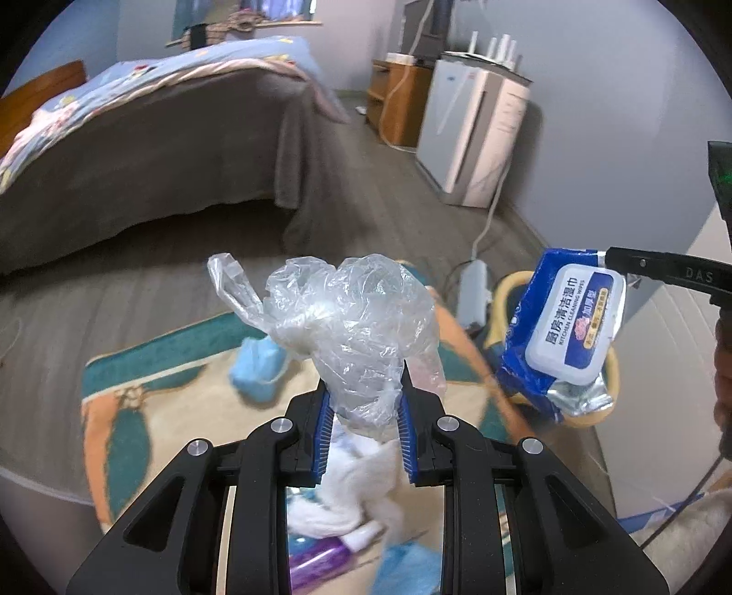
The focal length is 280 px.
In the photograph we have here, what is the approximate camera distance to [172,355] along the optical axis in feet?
0.89

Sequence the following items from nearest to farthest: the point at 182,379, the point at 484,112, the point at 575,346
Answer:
the point at 575,346 < the point at 182,379 < the point at 484,112

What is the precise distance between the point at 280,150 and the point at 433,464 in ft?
2.11

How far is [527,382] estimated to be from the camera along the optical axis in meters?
0.18

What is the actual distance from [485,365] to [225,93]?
2.378 feet

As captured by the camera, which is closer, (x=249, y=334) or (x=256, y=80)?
(x=249, y=334)

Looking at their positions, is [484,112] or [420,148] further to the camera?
[420,148]

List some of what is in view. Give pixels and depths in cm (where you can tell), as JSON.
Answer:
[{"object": "purple wrapper", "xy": [316, 563]}, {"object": "blue face mask", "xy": [255, 370], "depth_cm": 26.0}, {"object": "bin", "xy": [608, 366]}, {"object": "crumpled clear plastic bag", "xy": [347, 329]}]

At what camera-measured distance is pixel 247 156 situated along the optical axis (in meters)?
0.55

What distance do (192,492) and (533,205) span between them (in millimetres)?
1161

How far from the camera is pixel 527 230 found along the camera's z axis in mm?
937

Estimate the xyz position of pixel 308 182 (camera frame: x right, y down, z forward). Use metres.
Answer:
(-0.143, -0.293, 0.637)

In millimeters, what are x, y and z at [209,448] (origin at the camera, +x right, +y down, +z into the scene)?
(-43, 40, 61)

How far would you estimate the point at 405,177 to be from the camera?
3.789 ft

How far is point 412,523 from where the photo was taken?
20.7 centimetres

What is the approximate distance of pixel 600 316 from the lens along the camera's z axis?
163mm

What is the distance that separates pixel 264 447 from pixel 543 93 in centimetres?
122.0

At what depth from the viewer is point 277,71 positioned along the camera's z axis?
0.45m
